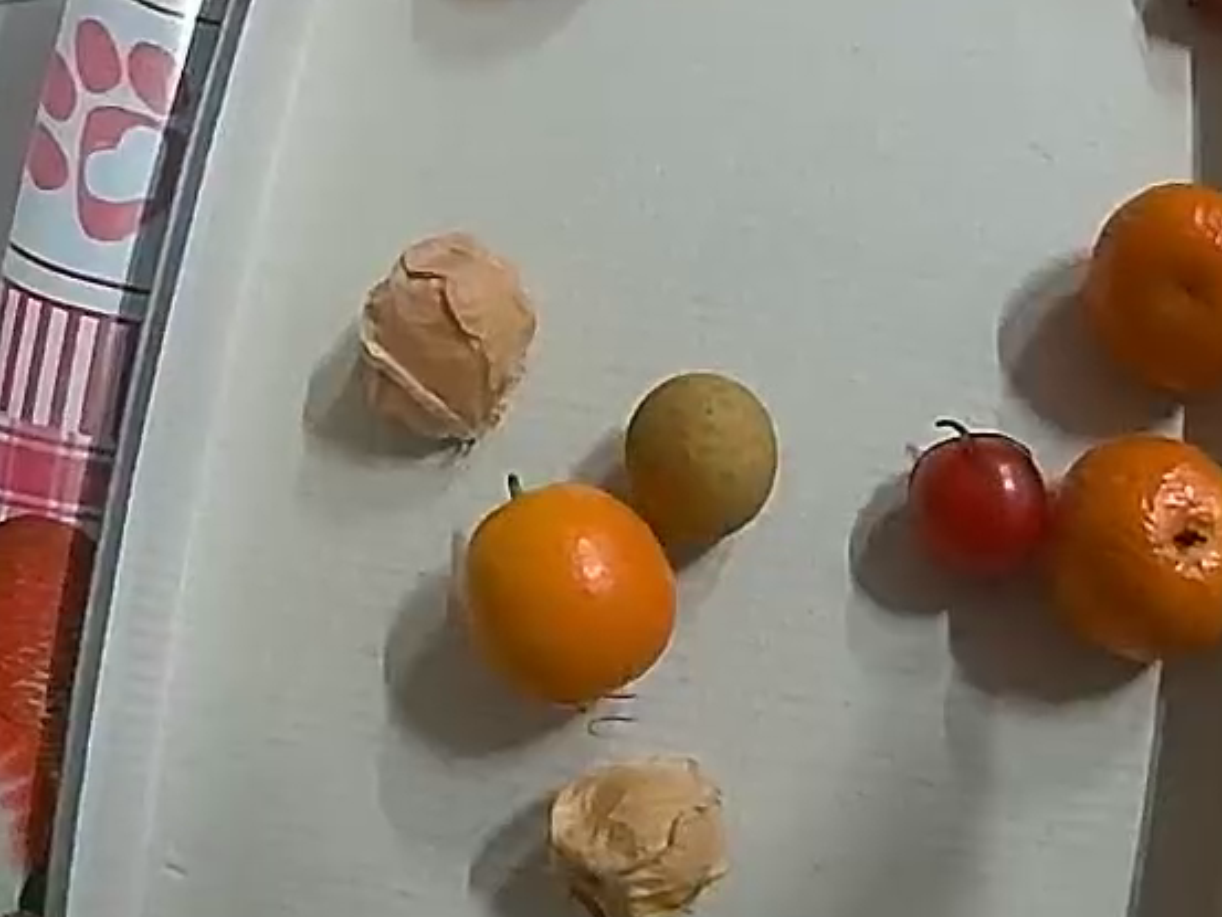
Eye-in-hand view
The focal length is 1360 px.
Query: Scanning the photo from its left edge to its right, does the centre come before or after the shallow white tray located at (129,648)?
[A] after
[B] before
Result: A
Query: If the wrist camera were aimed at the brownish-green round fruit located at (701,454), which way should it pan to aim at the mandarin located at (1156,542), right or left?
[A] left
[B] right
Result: B
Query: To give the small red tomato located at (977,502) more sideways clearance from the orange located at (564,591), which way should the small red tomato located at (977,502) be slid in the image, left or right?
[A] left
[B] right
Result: B
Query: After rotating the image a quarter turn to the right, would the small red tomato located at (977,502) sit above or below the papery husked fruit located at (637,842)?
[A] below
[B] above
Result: A
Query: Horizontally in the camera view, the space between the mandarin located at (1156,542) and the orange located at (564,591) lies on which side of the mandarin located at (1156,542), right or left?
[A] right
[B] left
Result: B
